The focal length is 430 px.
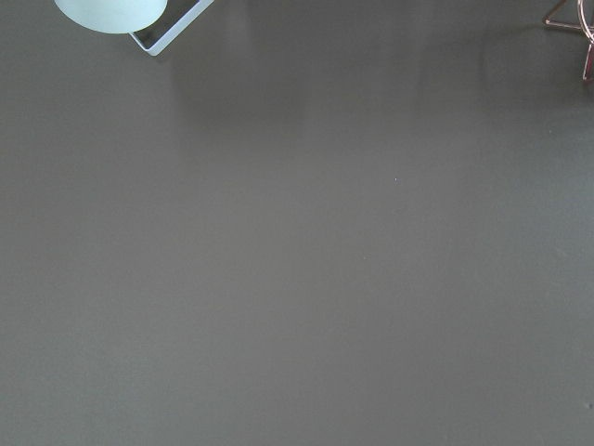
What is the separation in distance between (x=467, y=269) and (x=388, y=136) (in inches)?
5.20

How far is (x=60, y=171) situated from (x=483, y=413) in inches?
17.00

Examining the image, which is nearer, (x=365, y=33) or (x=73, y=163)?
(x=365, y=33)

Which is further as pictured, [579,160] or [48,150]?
[48,150]

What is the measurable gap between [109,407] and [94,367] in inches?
1.58

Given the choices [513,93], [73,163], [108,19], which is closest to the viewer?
[108,19]

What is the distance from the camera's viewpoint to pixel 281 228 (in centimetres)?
37.7

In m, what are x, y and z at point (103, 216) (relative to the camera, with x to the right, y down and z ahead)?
(-0.175, -0.009, 0.389)

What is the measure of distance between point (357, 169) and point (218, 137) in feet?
0.405

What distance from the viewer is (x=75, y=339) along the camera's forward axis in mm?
400

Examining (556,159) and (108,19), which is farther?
(556,159)

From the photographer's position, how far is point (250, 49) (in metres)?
0.368

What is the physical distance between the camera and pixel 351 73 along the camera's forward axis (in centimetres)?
36.3

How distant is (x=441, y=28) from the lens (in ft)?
1.165

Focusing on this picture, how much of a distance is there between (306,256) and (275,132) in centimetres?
11.1

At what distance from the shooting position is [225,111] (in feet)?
1.225

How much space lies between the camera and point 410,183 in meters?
0.366

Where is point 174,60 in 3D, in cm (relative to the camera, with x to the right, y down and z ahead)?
(-10.7, -14.3, 37.4)

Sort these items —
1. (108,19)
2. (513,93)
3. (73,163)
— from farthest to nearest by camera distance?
(73,163) → (513,93) → (108,19)

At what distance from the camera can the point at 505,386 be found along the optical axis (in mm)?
372

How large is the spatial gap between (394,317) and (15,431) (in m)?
0.378

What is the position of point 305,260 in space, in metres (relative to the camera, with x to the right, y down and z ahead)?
(0.007, 0.031, 0.378)

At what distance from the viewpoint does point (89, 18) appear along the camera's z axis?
0.883ft
